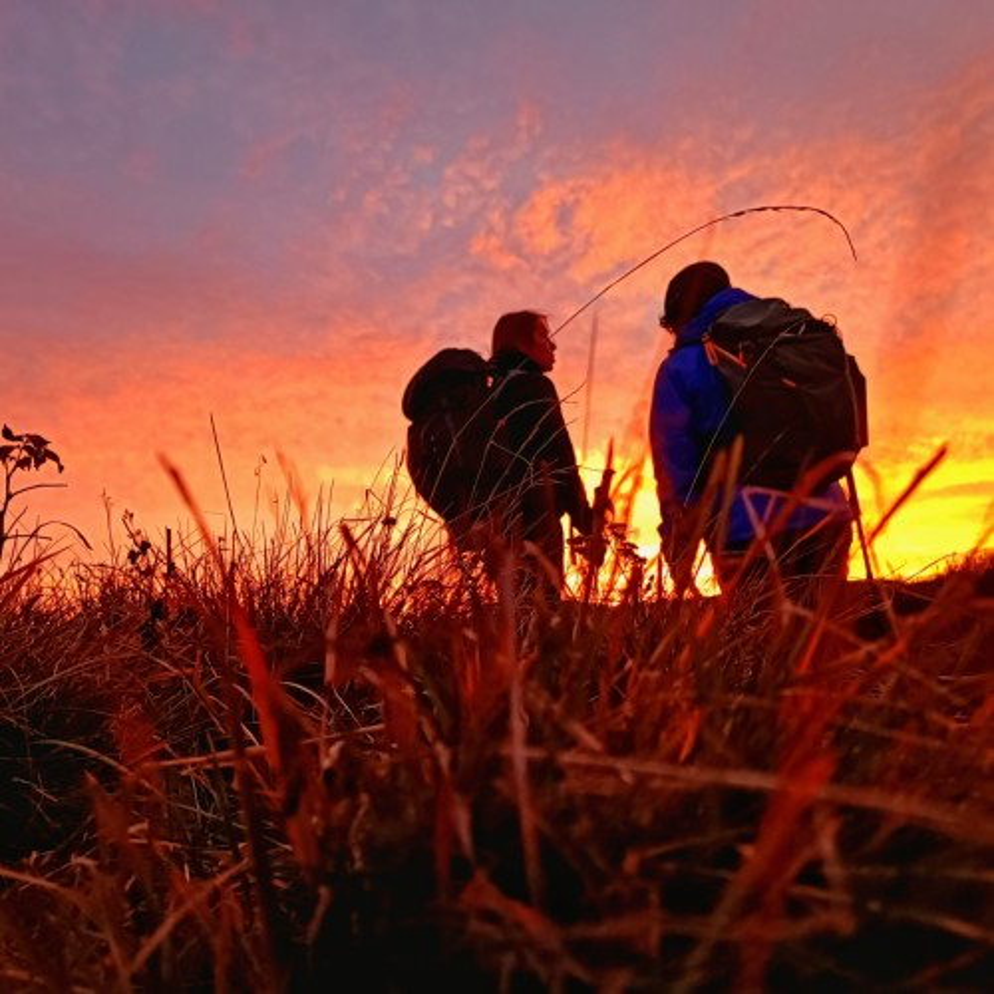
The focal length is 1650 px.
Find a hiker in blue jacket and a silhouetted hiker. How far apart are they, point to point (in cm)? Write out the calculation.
Hiker in blue jacket: at (710, 434), depth ~ 501.4 cm
Silhouetted hiker: at (722, 418), depth ~ 466.4 cm
Gap in the image plane ~ 3.4 cm
Depth gap = 501.4 - 466.4 = 35.0 cm
Total distance = sqrt(gap in the image plane**2 + depth gap**2) = sqrt(3.4**2 + 35.0**2) = 35.2 cm
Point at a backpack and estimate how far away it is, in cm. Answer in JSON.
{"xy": [788, 392], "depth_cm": 469.9}
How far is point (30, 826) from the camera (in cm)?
379.6
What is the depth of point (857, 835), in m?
2.623
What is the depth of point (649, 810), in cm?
260.5
